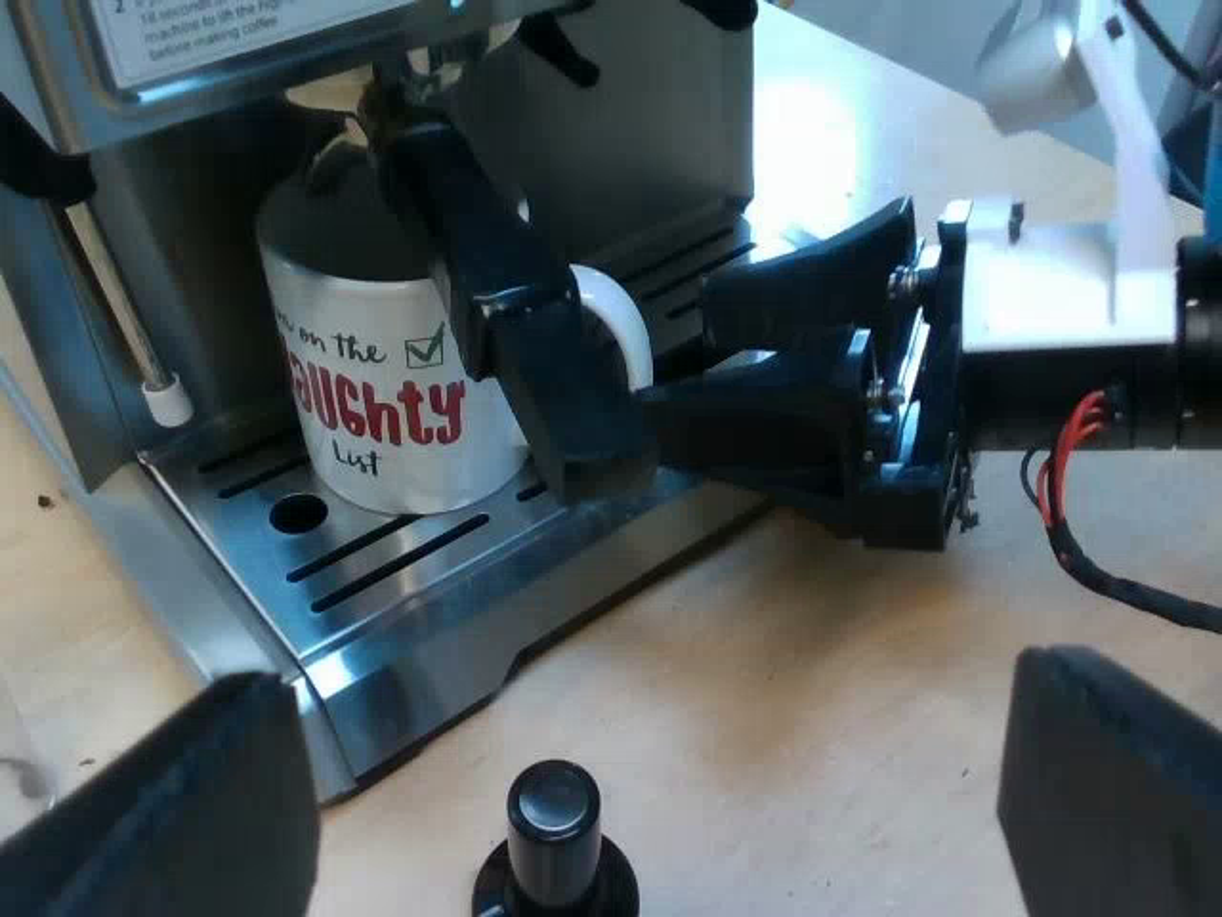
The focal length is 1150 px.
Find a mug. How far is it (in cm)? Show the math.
Location: (413, 438)
Opposite edges: (291, 178), (446, 511)
Size in pixels = √((446 − 291)² + (511 − 178)²) = 367 px
Real size ≈ 11.4 cm
Distance = focal length × real size ÷ size in pixels = 1150 × 11.4 ÷ 367 = 35.7 cm
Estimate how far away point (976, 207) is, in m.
0.313
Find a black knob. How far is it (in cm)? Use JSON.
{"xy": [558, 868], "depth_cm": 30.6}
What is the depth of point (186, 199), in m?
0.353
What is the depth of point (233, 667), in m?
0.346
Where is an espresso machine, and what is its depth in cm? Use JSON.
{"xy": [155, 125], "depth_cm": 22.9}
